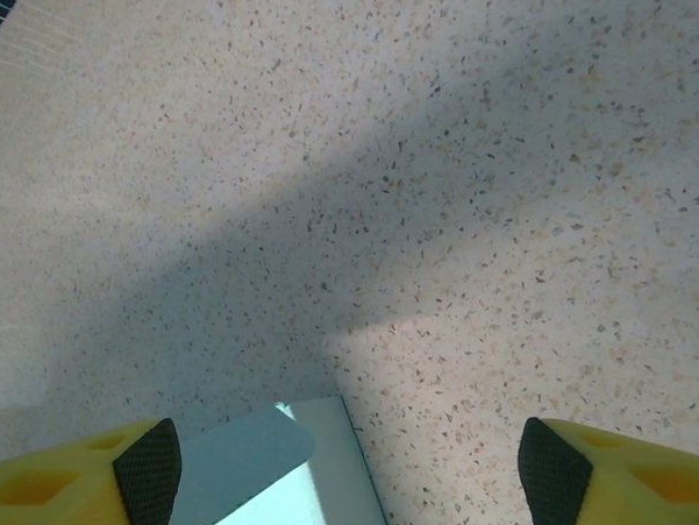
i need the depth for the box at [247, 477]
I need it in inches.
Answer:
5.4 in
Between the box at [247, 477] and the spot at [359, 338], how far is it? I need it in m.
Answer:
0.086 m
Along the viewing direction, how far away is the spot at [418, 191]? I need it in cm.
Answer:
19.8 cm
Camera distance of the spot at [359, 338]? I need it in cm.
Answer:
20.9 cm
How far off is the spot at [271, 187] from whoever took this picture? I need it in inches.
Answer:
9.8 in
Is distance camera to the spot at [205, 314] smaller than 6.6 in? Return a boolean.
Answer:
false
